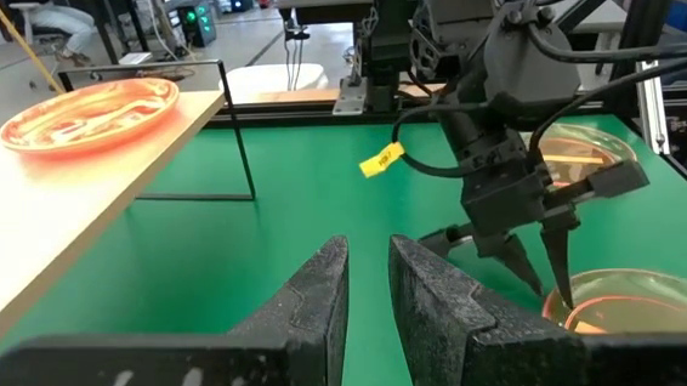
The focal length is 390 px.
What distance separates the spot at (467, 247) from the camera? No need to be exact.
0.40 meters.
What distance separates the spot at (409, 307) from the camera? No need to be exact.
0.08 meters.
What distance separates the spot at (80, 58) from the camera? No need to be exact.
3.74 meters.
